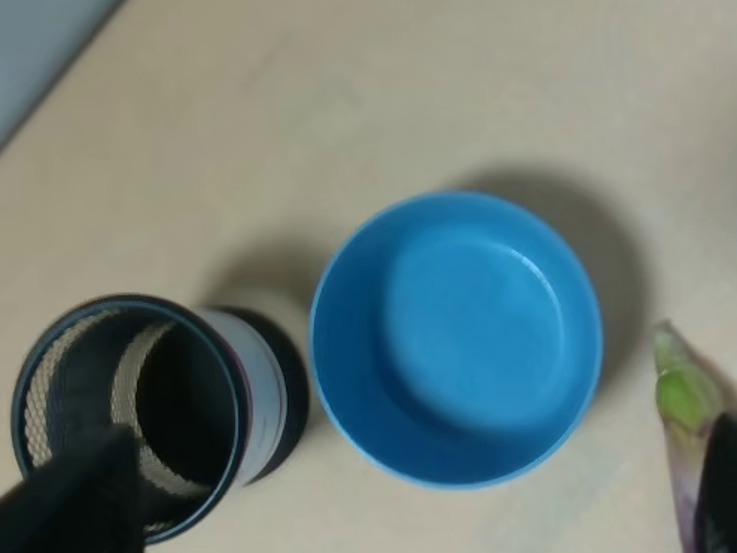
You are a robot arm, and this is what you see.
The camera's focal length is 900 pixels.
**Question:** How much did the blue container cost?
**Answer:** The photo can't tell us its price.

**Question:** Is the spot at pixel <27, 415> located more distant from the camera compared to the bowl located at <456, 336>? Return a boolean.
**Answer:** False

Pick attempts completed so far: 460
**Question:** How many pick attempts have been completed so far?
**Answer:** 460 pick attempts

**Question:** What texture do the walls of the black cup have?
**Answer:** They are a mesh with many small holes.

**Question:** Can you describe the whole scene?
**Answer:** A round blue bowl sits empty on a pale beige surface, next to a black mesh cup with a white label around its outside. At the right edge is a green and purplish object that looks like part of a plant, and a grey area fills the top left corner. Dark, blurry shapes stick in at the lower left and lower right edges.

